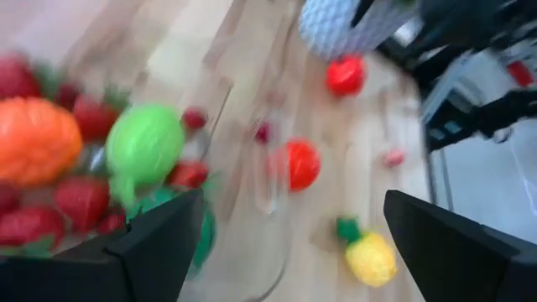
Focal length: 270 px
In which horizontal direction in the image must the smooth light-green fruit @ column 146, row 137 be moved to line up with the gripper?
right
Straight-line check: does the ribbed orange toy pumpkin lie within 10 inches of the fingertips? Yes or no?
yes
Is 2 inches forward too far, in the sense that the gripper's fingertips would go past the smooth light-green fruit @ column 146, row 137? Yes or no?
no
